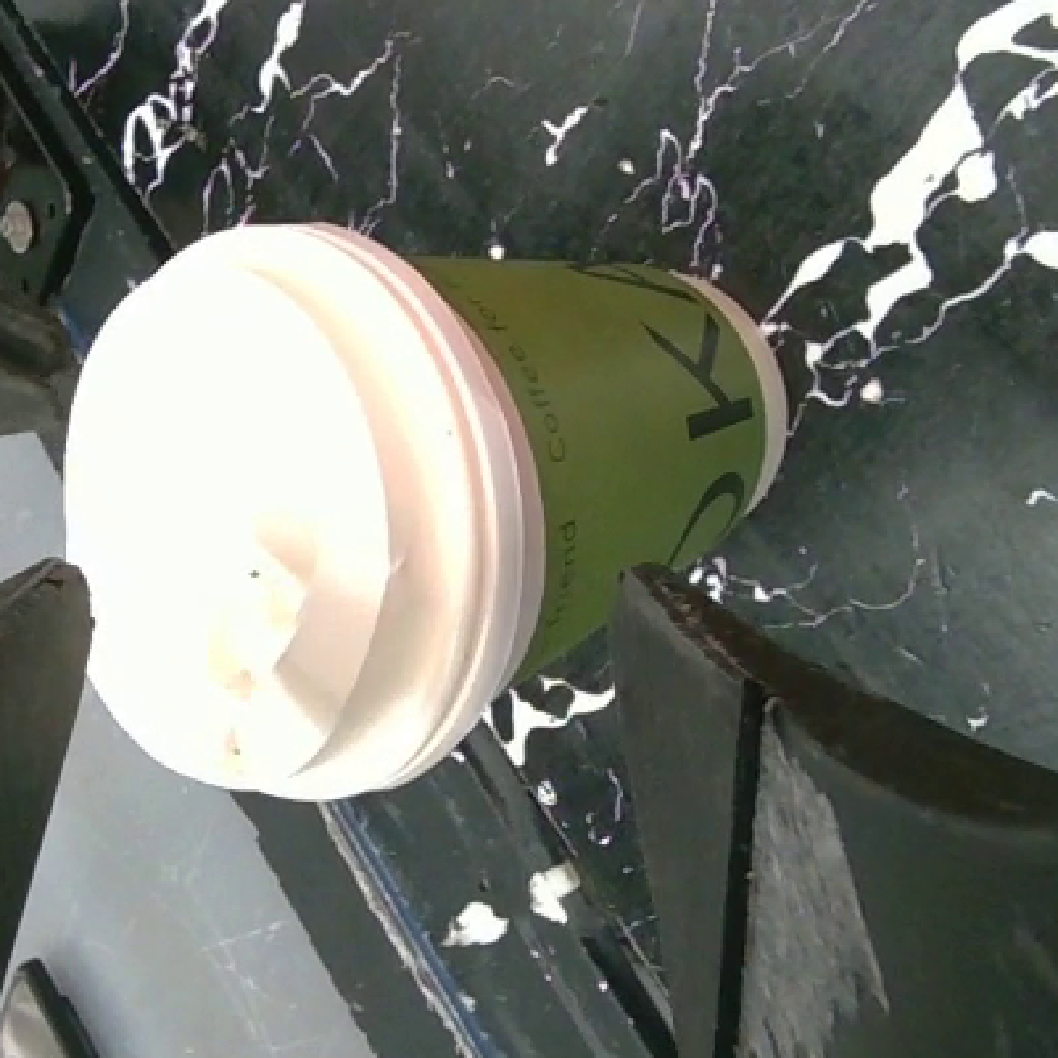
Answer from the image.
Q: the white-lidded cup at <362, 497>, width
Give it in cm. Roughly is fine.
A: Approx. 11 centimeters
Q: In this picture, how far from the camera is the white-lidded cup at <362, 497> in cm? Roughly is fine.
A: Approx. 15 centimeters
